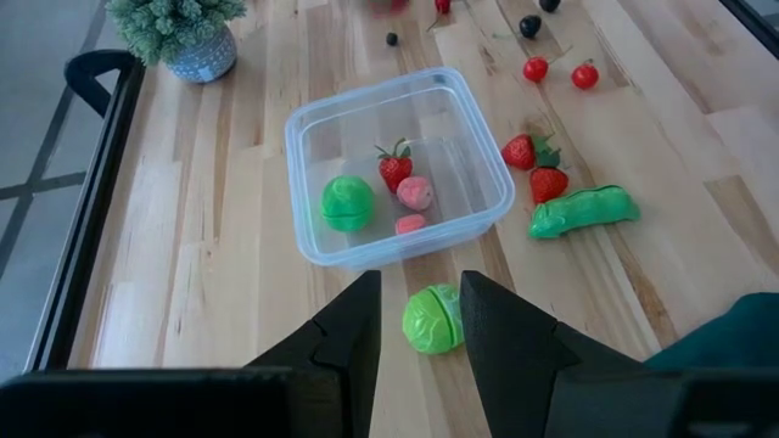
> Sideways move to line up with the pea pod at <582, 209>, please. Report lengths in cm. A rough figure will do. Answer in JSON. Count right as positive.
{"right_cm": 14}
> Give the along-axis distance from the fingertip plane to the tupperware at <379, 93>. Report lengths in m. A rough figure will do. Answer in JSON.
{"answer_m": 0.30}
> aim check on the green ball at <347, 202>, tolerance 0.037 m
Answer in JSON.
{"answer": false}
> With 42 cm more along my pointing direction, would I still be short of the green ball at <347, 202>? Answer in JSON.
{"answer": false}
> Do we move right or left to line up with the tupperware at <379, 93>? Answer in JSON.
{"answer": "left"}
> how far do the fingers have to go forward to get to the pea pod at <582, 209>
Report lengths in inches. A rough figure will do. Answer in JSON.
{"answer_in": 8}
